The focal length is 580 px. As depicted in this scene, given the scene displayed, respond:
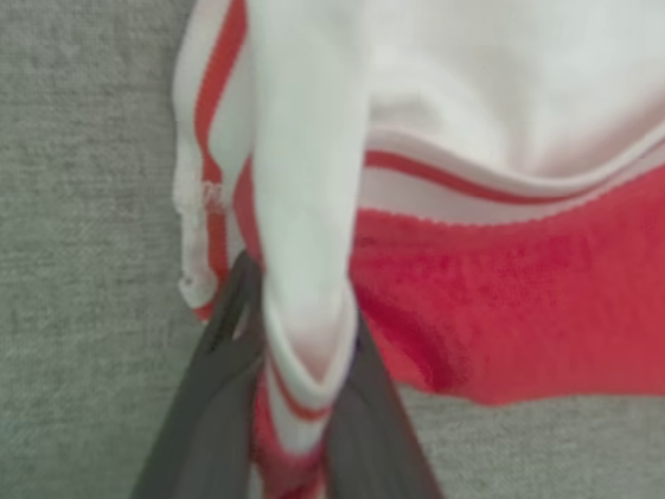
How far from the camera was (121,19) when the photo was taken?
0.08m

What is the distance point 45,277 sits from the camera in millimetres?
86

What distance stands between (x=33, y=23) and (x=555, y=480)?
12.6 cm

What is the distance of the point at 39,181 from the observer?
84 millimetres

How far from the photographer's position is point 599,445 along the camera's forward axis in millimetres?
124

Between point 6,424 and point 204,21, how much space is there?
72mm

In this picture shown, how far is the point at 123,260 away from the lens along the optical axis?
0.293 ft

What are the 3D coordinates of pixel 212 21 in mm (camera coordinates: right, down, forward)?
(-19, -36, 88)

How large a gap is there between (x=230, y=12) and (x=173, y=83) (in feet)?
0.05

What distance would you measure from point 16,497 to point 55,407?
0.054ft

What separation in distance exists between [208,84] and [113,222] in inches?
1.04

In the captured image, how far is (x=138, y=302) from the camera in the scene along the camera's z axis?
0.299ft

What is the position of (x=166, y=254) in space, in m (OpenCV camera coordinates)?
(-0.027, 0.001, 0.091)

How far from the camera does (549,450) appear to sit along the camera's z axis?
12.0cm

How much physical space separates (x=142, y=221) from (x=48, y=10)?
3.5cm

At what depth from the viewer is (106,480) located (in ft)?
0.31

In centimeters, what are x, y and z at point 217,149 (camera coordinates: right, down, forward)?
(-1.8, -1.6, 9.0)

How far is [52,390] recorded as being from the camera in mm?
89
